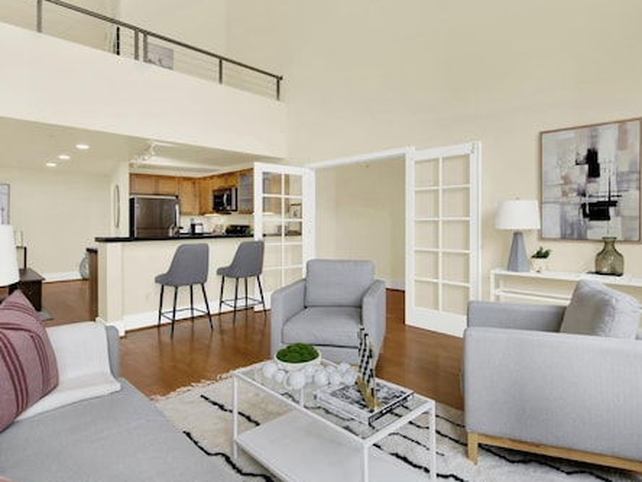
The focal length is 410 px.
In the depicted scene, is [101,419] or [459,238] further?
[459,238]

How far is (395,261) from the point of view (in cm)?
692

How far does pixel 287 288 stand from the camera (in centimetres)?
311

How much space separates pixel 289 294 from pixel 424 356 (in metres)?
1.32

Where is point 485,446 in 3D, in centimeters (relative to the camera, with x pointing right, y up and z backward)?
(86, -106, -213)

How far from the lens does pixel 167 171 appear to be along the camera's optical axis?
7713 mm

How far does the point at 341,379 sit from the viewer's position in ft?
6.10

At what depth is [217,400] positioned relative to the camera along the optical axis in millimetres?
2664

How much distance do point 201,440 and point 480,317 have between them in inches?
68.5

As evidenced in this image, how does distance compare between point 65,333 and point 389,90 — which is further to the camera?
point 389,90

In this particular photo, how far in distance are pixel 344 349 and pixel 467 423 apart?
1.05 metres

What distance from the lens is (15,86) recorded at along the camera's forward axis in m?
3.65

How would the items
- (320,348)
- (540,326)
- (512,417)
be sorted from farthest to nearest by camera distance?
(320,348) > (540,326) > (512,417)

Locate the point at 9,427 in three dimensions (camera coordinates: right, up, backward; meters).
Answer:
(-1.06, -0.63, -1.46)

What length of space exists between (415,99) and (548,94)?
1371 mm

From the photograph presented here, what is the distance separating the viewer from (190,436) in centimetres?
225

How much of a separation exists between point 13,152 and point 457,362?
6.22m

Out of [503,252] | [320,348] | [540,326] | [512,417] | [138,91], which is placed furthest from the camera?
[138,91]

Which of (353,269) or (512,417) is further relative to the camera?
(353,269)

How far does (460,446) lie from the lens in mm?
2098

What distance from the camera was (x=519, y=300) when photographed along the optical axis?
368 centimetres

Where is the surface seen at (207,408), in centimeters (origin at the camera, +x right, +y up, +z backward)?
(-69, -102, -256)

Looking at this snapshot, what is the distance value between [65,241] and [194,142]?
4.71 metres
